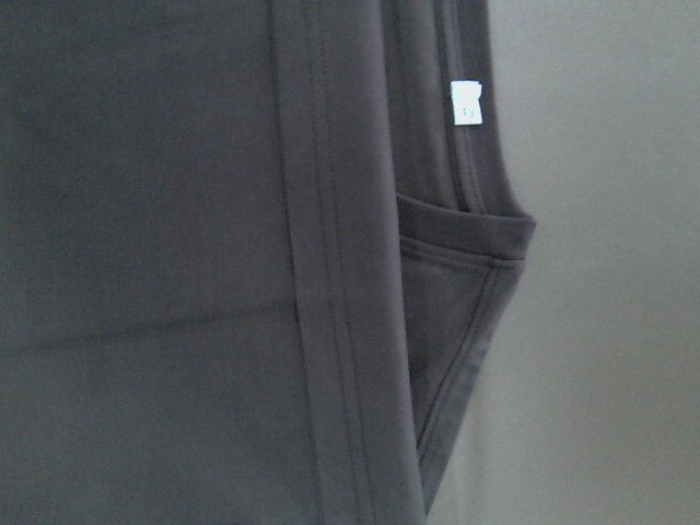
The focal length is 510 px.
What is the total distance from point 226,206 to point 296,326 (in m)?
0.060

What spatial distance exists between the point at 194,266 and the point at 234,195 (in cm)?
3.5

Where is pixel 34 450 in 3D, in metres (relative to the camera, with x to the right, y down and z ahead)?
(-0.133, 0.079, 0.211)

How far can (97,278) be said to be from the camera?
21.3cm

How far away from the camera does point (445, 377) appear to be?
21.9 cm

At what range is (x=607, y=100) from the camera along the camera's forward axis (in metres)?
0.225

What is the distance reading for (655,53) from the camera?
0.226 metres

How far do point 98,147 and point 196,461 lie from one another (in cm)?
14.0

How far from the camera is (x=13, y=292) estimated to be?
0.696ft

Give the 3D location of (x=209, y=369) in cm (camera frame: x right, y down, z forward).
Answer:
(-6.0, 4.6, 21.5)

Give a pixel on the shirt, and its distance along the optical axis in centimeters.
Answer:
(164, 273), 21.5 centimeters

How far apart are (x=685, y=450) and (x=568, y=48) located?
185mm

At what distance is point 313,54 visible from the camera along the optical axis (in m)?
0.218

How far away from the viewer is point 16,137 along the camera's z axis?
0.214 m

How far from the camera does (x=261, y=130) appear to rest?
0.715ft
